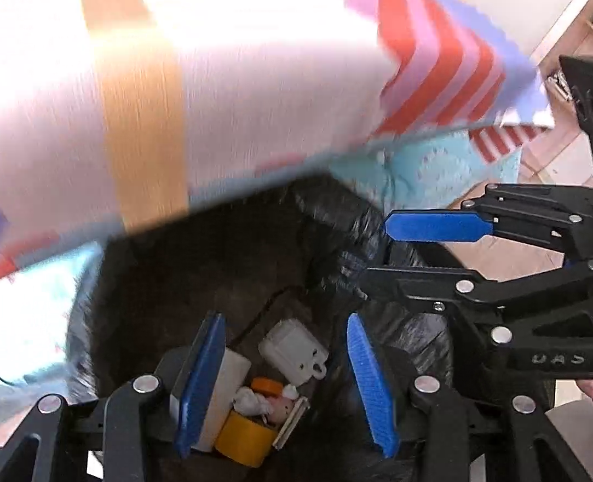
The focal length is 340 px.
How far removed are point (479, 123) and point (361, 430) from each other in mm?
284

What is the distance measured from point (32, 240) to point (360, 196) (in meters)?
0.20

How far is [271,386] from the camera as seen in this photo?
0.30m

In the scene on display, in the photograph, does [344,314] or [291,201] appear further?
[344,314]

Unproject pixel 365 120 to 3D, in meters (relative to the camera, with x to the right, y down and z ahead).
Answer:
(0.034, -0.059, 0.155)

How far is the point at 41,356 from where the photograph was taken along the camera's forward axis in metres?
0.24

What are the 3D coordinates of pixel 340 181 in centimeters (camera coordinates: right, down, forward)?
(3.0, -4.1, 22.7)

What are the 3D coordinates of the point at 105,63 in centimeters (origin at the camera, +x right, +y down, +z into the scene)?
(-5.6, -5.2, 7.7)

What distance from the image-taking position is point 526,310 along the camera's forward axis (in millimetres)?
103

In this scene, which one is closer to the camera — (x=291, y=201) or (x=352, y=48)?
(x=352, y=48)

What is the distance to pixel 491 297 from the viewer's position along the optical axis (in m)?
0.11

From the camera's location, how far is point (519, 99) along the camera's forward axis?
29.4cm

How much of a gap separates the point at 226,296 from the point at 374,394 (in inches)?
9.76

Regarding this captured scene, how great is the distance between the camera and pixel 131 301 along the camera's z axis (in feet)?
0.59

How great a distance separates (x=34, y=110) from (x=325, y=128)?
11.4 centimetres

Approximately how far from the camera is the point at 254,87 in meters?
0.11

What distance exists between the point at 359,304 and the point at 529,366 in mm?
189

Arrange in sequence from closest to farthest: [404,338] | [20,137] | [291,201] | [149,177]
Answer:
[20,137], [149,177], [291,201], [404,338]

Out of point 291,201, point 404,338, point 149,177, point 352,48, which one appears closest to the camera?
point 149,177

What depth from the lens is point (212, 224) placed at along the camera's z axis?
0.760 ft

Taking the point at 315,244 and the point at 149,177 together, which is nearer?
the point at 149,177

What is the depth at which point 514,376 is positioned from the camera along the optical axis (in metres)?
0.09

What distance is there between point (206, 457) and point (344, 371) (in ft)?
0.49
